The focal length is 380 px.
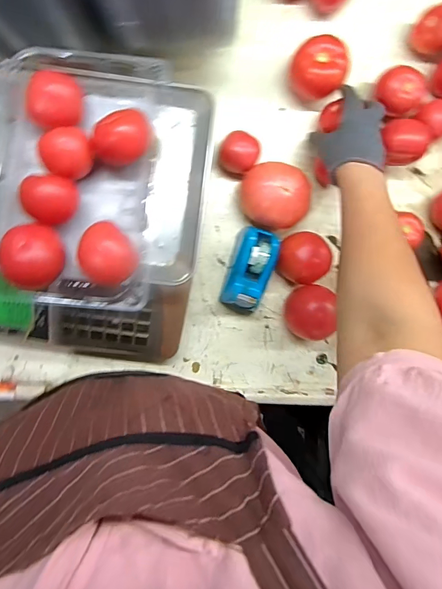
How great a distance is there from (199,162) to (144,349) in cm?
25.4

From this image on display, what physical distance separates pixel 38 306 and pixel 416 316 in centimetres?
41.2

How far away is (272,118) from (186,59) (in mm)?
157

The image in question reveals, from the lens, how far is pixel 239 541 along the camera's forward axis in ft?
0.635

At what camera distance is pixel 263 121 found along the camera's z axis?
1.906 ft

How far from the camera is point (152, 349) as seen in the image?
51.9cm

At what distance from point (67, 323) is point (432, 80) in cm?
64.3

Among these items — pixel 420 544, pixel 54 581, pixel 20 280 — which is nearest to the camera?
pixel 54 581

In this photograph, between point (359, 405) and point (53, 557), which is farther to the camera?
point (359, 405)

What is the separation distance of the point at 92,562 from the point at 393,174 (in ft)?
1.991

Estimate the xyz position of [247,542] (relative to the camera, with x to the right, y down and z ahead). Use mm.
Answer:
(9, 109, 195)

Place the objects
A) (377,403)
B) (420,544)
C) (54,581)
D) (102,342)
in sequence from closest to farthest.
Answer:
(54,581) < (420,544) < (377,403) < (102,342)

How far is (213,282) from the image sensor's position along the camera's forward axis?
1.872 ft

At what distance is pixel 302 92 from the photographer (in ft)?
1.849

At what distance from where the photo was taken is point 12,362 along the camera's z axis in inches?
20.61

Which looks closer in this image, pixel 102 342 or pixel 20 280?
pixel 20 280

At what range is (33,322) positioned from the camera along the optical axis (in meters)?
0.482

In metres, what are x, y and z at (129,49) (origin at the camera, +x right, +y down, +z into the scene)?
(-0.131, -0.353, 0.493)

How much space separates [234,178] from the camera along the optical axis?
573 millimetres

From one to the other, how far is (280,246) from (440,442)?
13.52 inches

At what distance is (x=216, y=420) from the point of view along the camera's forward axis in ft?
0.865

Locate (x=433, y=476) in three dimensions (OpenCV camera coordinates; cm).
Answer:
(10.0, 8.6, 22.4)

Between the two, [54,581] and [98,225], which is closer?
[54,581]
